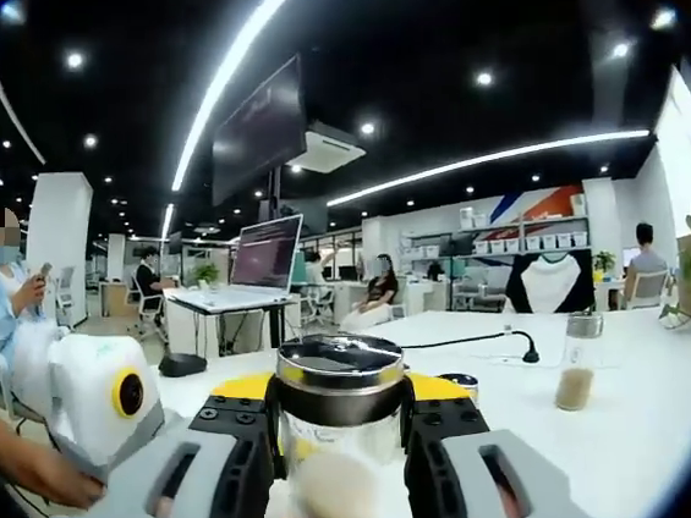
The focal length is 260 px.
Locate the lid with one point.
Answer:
[341, 364]

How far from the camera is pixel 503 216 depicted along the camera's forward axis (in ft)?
14.679

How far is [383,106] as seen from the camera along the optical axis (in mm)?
2667

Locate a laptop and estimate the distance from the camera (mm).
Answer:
(263, 260), 776 mm

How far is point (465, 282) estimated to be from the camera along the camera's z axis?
4102 millimetres

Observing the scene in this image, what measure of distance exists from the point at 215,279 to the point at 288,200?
1.450 m

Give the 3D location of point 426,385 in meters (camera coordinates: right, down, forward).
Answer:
(0.032, 0.049, 0.089)

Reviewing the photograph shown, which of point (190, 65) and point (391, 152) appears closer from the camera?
point (190, 65)

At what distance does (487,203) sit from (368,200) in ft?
8.513

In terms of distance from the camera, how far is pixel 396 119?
290.3 centimetres

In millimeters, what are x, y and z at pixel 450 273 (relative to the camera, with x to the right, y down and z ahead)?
(1492, 198, 3453)

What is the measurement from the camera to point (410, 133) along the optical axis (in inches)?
126.93

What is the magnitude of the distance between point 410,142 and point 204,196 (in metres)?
4.030

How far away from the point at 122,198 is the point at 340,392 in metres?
6.360

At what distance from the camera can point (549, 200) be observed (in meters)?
3.684

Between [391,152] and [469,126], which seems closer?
[469,126]

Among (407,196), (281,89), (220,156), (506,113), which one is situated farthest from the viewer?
(407,196)

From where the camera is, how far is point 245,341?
80.17 inches

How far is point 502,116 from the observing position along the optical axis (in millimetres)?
2542
